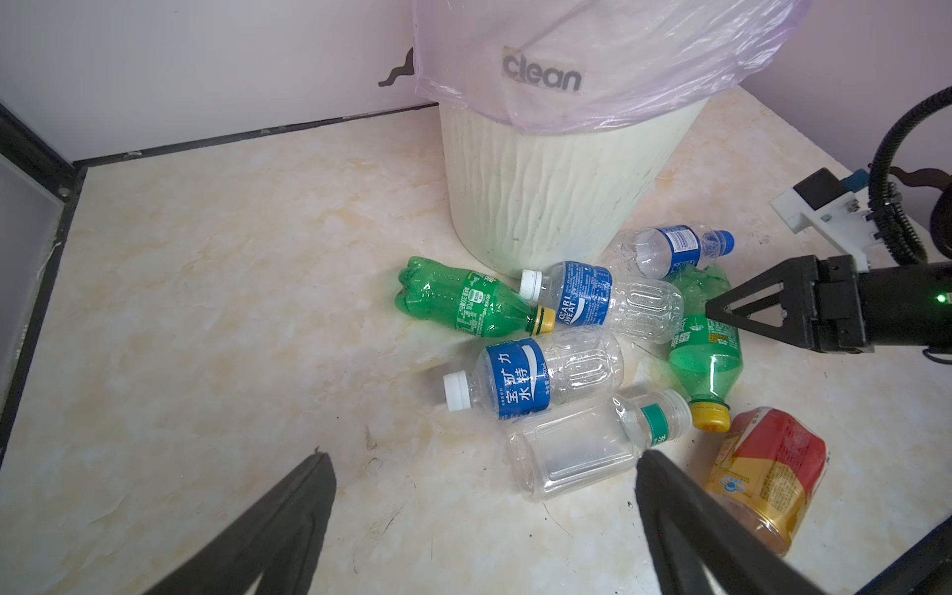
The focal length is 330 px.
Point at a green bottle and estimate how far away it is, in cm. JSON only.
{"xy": [461, 298], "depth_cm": 31.8}
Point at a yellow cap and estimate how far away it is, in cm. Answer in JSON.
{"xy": [712, 416], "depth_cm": 29.6}
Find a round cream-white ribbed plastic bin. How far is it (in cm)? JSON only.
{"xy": [543, 195], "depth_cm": 28.0}
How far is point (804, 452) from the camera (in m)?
0.27
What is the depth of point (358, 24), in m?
0.48
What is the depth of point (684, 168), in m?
0.53
